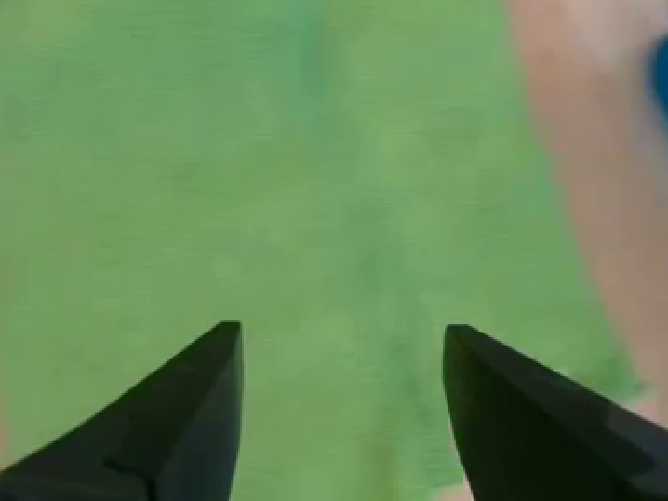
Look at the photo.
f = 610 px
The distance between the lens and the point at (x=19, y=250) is 0.168m.
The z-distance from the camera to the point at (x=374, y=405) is 0.187m.
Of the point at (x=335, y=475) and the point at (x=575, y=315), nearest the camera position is the point at (x=335, y=475).
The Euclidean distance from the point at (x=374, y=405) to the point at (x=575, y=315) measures 0.077m.
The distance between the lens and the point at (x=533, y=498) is 0.077m.
